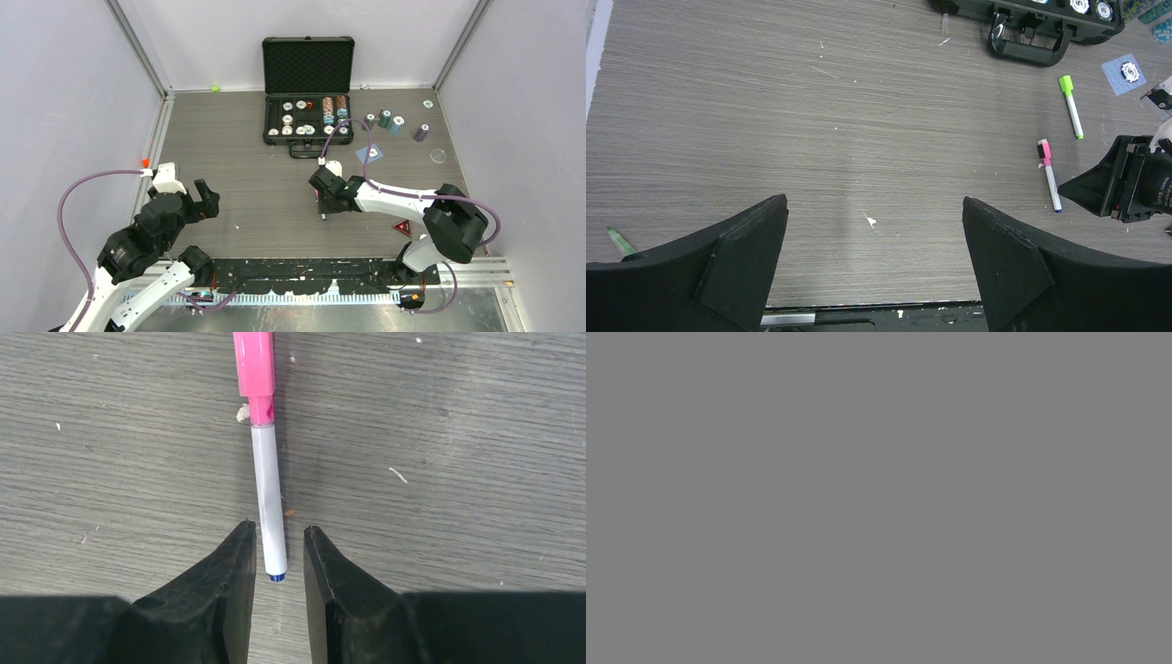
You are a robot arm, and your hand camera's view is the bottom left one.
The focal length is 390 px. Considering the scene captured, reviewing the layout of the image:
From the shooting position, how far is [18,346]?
0.148 m

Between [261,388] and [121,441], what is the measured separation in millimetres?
69

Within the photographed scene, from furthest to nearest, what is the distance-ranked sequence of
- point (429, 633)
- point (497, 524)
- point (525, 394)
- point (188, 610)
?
point (497, 524)
point (525, 394)
point (188, 610)
point (429, 633)

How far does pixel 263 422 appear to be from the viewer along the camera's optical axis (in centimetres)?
14.1

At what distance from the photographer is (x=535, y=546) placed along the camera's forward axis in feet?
0.534

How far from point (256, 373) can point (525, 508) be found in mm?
119

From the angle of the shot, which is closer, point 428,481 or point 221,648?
point 221,648

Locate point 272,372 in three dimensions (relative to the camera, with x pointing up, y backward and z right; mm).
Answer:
(44, -134, -7)

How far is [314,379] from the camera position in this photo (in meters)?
0.143

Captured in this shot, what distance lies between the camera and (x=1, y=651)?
0.103 feet

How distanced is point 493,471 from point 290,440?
0.263 feet

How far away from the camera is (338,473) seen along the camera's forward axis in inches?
6.22

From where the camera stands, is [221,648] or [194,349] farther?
[194,349]

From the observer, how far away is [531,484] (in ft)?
0.498

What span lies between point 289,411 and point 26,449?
119 millimetres

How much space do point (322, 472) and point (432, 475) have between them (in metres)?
0.044

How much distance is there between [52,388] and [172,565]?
3.68 inches

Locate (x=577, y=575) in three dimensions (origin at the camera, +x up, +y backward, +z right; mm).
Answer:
(-33, -166, 122)

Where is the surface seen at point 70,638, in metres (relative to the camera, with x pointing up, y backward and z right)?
(-0.012, -0.032, -0.019)

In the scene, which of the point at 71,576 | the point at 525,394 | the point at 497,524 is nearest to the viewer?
the point at 525,394

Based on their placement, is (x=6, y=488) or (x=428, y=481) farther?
(x=6, y=488)

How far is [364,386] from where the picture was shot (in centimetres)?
14.2

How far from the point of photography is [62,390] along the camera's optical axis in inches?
6.06
